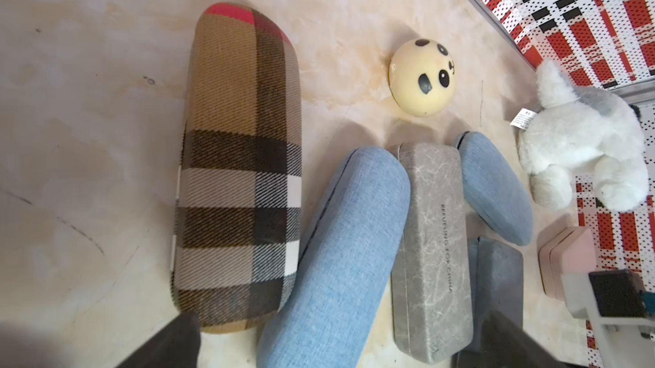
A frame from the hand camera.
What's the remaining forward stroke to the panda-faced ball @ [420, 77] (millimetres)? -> Roughly 190 mm
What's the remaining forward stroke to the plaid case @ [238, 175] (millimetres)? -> Roughly 57 mm
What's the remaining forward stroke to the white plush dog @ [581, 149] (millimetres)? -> Roughly 276 mm
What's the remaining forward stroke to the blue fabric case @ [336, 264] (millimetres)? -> Roughly 63 mm
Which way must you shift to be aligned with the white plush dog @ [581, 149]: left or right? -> Right
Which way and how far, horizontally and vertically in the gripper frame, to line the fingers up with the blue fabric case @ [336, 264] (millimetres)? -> Left 1 mm, down 38 mm
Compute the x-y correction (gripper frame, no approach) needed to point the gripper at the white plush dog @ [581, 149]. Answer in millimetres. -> Right 313 mm, down 66 mm
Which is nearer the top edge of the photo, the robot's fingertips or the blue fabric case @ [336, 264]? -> The blue fabric case @ [336, 264]
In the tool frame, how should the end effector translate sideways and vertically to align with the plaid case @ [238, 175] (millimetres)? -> Left 47 mm, up 21 mm
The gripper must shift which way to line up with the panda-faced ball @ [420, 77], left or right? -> Right
